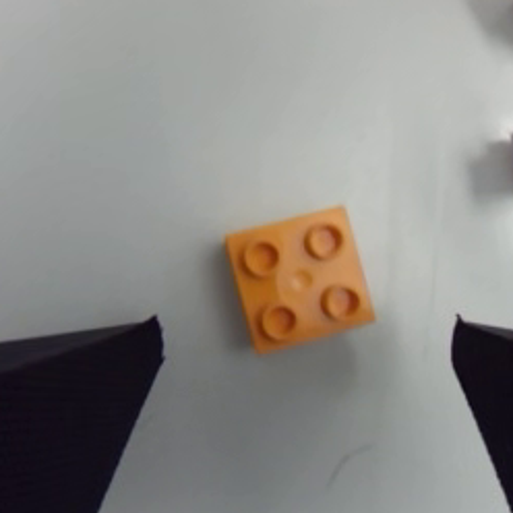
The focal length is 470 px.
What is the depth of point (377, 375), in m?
0.134
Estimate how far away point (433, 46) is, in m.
0.151
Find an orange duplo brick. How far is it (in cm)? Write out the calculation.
Location: (294, 259)
Edges: (241, 295), (358, 263)
Apparent size = √((358 - 241)² + (295 - 263)²) = 121 px
Physical size ≈ 3.0 cm
Depth = focal length · physical size / apparent size = 470 · 3.0 / 121 = 11.7 cm
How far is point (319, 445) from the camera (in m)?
0.129
